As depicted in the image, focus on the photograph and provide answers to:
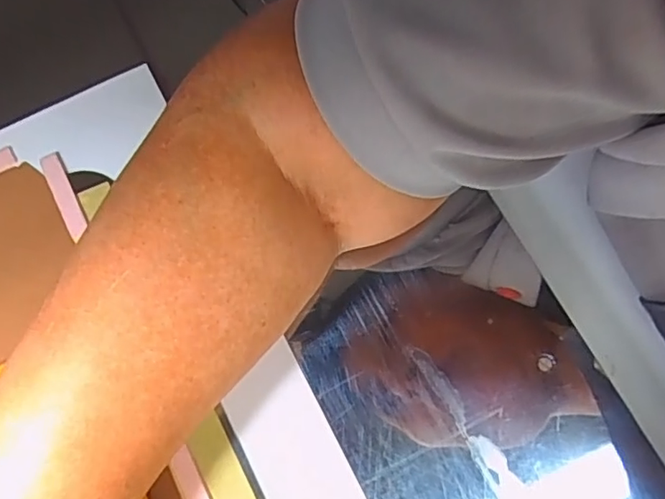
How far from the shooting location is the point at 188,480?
24.5 cm

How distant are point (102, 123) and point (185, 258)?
0.135m

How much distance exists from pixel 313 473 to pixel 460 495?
0.065 metres

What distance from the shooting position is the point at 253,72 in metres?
0.202

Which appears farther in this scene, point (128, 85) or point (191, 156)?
point (128, 85)

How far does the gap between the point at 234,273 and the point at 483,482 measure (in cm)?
14.8

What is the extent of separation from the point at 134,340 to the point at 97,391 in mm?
22

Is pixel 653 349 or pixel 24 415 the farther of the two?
pixel 653 349

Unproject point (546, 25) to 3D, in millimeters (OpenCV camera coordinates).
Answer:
(60, -63, 165)

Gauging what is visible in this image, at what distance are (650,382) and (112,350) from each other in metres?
0.252

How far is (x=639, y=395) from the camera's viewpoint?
0.951 ft

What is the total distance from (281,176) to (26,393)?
12.2 cm

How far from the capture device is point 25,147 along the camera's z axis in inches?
10.92

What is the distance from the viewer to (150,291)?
19.5cm

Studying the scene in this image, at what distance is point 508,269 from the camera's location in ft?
1.207

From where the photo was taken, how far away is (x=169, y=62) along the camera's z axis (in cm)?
39.0

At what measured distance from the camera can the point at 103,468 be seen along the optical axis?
0.629ft

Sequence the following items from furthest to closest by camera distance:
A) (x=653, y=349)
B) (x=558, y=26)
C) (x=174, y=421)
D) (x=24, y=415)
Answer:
1. (x=653, y=349)
2. (x=174, y=421)
3. (x=24, y=415)
4. (x=558, y=26)

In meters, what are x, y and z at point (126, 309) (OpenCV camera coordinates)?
(-0.075, 0.022, 0.194)

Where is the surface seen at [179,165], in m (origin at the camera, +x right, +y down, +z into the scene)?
(-0.057, -0.031, 0.200)

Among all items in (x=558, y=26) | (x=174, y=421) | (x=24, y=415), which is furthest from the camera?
(x=174, y=421)

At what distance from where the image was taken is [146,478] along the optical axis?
0.207 metres

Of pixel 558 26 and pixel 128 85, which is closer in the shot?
pixel 558 26
